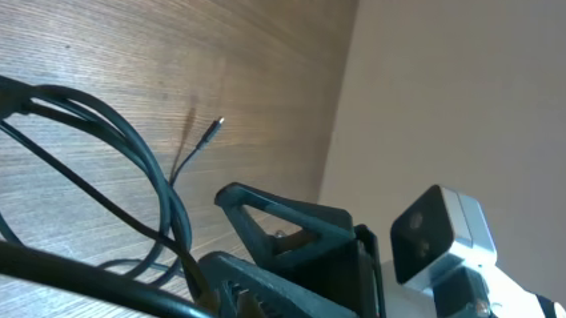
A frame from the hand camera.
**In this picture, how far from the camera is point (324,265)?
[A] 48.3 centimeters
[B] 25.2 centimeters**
B

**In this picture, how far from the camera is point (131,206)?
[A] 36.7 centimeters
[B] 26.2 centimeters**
A

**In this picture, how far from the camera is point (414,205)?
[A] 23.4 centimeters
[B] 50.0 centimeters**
A

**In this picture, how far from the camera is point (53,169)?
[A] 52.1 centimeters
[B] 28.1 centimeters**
B

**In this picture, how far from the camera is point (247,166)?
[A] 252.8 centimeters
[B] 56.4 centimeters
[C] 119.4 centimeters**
B

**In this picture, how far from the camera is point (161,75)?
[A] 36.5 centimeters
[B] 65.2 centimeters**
A

